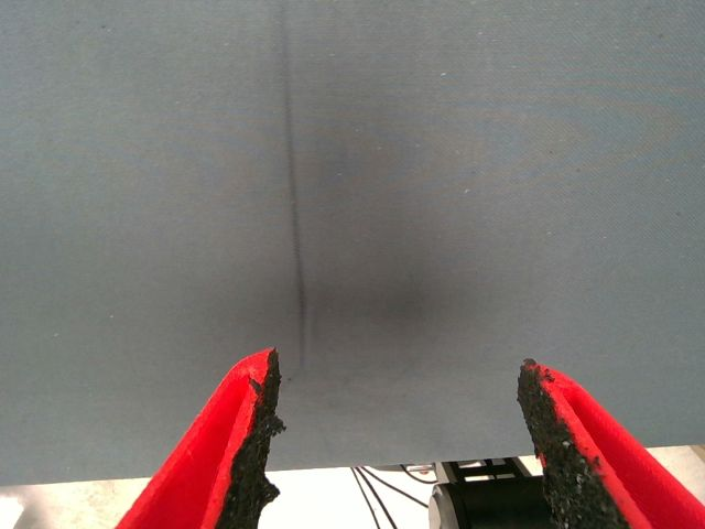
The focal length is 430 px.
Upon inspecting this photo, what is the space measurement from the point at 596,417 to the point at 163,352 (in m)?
0.194

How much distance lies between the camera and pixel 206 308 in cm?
20.3

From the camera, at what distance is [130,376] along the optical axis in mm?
215

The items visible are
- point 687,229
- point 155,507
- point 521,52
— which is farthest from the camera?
point 687,229

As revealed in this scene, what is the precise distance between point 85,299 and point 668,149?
0.892ft

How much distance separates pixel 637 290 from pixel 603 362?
0.045 metres

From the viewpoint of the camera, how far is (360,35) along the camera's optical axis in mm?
161

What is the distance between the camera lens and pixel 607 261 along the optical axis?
21.0 centimetres

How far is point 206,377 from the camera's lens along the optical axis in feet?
0.719

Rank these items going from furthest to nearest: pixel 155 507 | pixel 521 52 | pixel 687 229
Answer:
pixel 687 229 → pixel 521 52 → pixel 155 507

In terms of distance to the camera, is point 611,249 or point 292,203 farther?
point 611,249

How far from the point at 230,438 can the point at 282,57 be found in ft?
0.463

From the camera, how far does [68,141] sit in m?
0.168

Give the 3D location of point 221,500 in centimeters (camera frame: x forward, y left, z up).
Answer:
(6.1, 2.0, -3.3)

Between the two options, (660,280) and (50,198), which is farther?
(660,280)

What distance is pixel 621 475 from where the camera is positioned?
2.74 inches

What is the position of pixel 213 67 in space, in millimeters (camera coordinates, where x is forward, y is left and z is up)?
(161, 55, 76)

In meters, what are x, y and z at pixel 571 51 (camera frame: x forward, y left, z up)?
(0.169, -0.084, 0.087)

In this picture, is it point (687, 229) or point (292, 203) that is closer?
point (292, 203)

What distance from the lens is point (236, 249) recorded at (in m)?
0.192

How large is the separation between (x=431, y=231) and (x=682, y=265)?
0.434ft

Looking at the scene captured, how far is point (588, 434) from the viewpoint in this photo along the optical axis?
73 mm

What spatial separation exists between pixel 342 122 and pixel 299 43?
33mm
